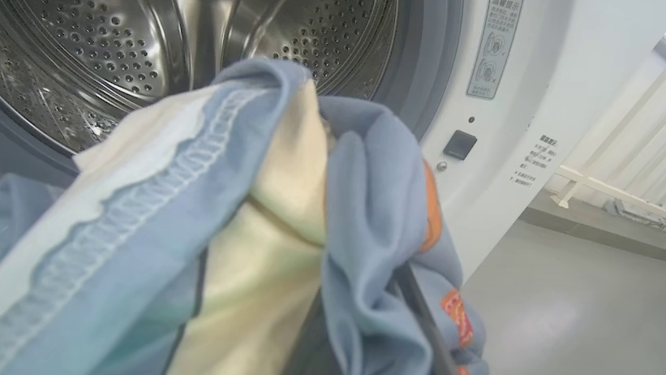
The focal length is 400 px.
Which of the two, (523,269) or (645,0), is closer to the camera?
(645,0)

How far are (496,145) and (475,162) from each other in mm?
22

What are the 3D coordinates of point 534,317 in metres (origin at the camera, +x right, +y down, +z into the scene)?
(0.547, 0.355, 1.011)

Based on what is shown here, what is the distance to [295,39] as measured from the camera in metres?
0.57

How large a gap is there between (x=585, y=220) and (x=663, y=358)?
2.086ft

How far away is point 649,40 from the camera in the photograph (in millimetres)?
272

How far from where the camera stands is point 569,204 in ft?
5.31

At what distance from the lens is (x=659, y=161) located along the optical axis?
1.58 m

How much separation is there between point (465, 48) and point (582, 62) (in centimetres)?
8.9

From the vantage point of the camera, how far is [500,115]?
305mm

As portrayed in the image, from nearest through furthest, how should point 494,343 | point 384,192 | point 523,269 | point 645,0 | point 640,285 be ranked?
point 384,192 → point 645,0 → point 494,343 → point 523,269 → point 640,285

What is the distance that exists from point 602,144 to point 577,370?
0.98 metres

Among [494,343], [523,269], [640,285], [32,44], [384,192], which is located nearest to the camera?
[384,192]

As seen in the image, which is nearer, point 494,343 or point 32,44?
point 32,44

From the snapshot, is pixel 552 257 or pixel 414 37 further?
pixel 552 257

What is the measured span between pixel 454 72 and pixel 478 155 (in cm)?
7.8

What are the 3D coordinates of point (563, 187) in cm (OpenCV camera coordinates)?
(97.9, -0.3, 160.3)

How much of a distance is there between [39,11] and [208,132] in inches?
22.03

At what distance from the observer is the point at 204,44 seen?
1.859ft

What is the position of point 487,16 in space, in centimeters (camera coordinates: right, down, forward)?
(10.2, -11.3, 25.9)

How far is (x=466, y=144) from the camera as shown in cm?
31.6

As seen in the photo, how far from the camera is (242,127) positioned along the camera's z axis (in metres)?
0.10

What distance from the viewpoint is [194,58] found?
1.889 feet
